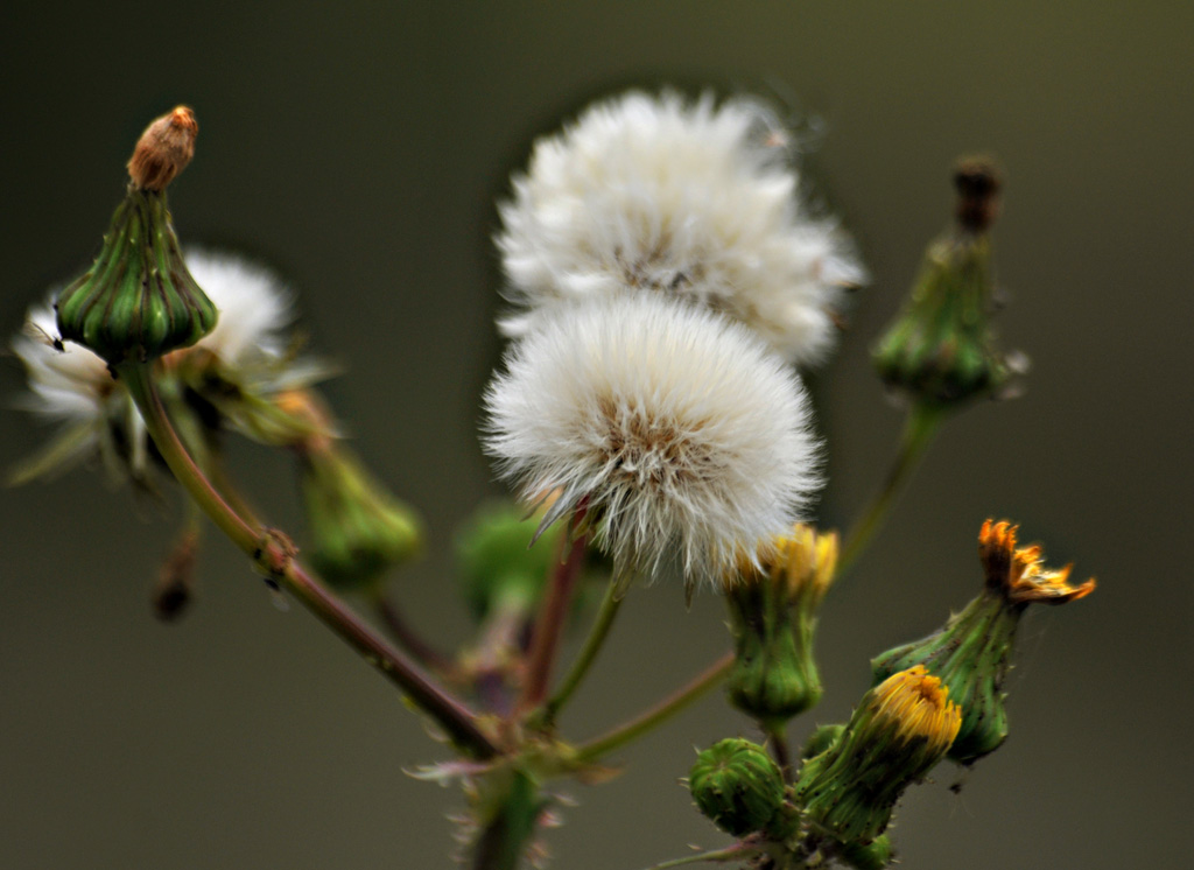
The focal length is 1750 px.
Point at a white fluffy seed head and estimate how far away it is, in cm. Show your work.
Position in the image: (676, 220)
Edge pixels: (514, 189), (862, 271)
Size in the image = sqrt((862 - 514)**2 + (271 - 189)**2) = 358 px
Real size ~ 2.8 cm
Distance = focal length * real size / size in the image = 1750 * 2.8 / 358 = 13.7 cm
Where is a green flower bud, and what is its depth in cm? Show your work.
Position in the image: (140, 264)
Edge pixels: (120, 362), (176, 109)
Size in the image = sqrt((176 - 120)**2 + (362 - 109)**2) = 259 px
Real size ~ 1.7 cm
Distance = focal length * real size / size in the image = 1750 * 1.7 / 259 = 11.5 cm
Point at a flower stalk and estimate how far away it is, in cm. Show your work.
Position in the image: (299, 577)
Edge pixels: (116, 366), (489, 757)
Size in the image = sqrt((489 - 116)**2 + (757 - 366)**2) = 540 px
Real size ~ 3.7 cm
Distance = focal length * real size / size in the image = 1750 * 3.7 / 540 = 12.0 cm
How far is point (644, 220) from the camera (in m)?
0.134
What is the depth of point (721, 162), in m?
0.138
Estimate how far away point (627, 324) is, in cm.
11.4
